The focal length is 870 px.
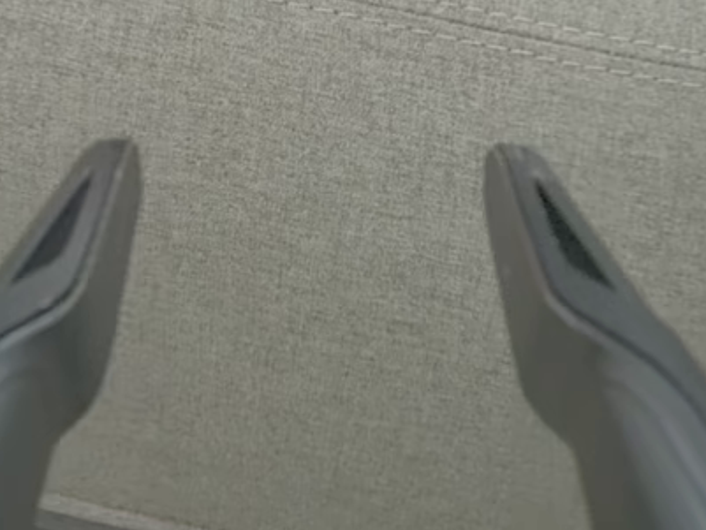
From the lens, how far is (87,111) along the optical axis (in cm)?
21.3

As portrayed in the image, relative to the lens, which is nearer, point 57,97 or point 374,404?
point 57,97

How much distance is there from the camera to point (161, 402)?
0.893 feet

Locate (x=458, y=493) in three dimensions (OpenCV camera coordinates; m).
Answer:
(0.033, 0.070, 0.288)

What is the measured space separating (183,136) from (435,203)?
66 mm

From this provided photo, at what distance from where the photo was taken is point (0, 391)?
6.9 centimetres

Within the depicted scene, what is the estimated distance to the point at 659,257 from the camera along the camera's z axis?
23.1 cm

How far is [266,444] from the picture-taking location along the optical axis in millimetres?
280

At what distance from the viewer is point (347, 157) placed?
0.217 metres

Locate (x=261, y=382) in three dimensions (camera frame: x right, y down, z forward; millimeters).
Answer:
(-27, 34, 259)

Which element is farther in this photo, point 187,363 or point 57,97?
point 187,363

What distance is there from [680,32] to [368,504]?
0.176 meters

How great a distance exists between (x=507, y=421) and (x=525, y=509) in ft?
0.141

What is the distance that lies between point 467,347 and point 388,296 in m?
0.027

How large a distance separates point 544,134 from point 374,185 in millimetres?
44

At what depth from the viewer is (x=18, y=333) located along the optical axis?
0.072m

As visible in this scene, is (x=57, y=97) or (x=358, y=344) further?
(x=358, y=344)

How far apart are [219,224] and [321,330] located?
0.042 meters

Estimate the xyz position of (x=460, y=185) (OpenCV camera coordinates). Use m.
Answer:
(0.027, -0.020, 0.221)

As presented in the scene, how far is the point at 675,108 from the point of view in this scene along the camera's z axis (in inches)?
8.71

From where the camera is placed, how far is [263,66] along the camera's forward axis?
0.211 meters
